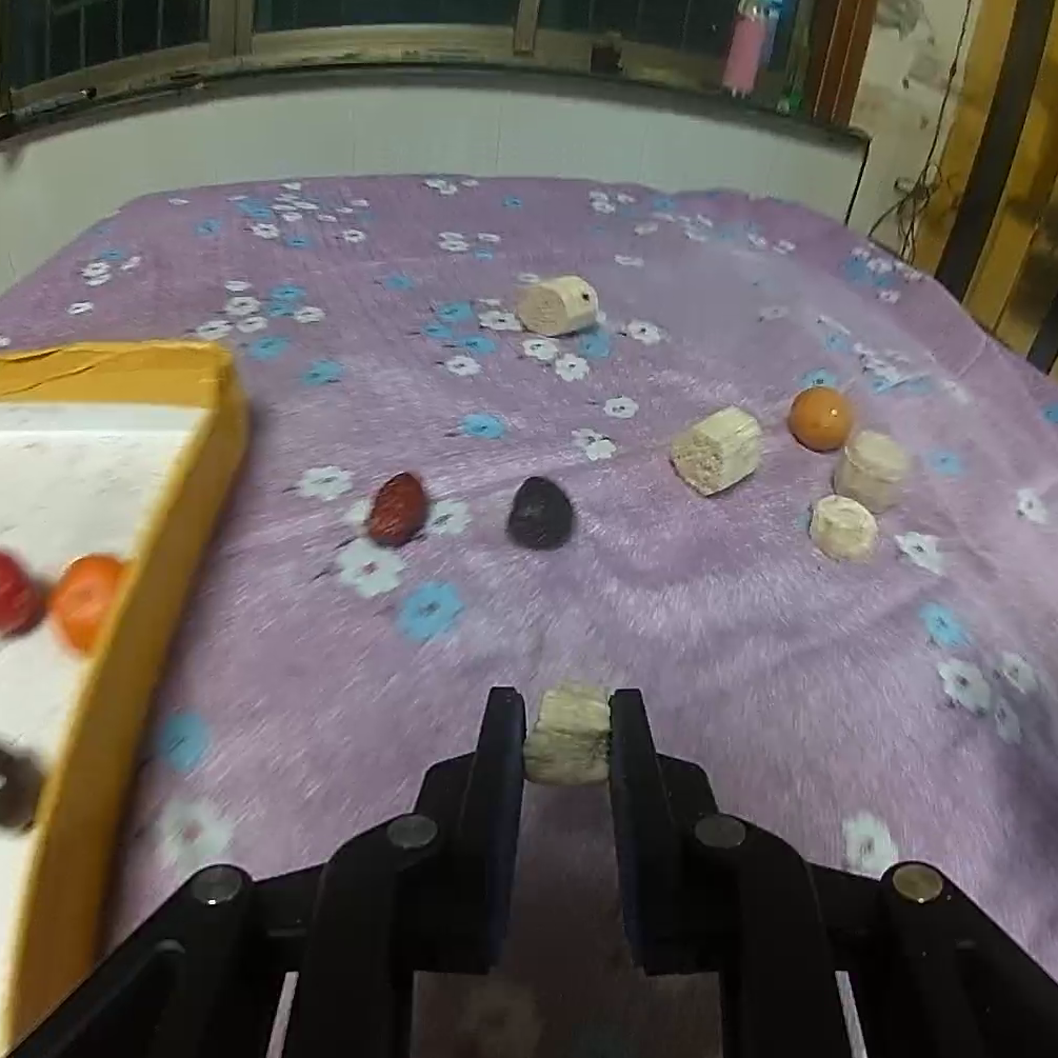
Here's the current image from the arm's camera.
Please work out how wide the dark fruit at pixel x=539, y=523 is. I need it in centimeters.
The dark fruit at pixel x=539, y=523 has a width of 2.3 centimeters.
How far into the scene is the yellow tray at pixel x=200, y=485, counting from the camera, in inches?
The yellow tray at pixel x=200, y=485 appears at a camera distance of 7.5 inches.
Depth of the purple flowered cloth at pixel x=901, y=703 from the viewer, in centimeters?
The purple flowered cloth at pixel x=901, y=703 is at a depth of 19.6 centimeters.
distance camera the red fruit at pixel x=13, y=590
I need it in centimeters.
The distance from the camera to the red fruit at pixel x=13, y=590 is 15.3 centimeters.
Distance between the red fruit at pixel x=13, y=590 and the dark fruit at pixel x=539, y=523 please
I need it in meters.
The distance separating the red fruit at pixel x=13, y=590 and the dark fruit at pixel x=539, y=523 is roughly 0.185 meters.
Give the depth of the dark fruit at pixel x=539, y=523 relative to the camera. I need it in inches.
The dark fruit at pixel x=539, y=523 is at a depth of 8.8 inches.
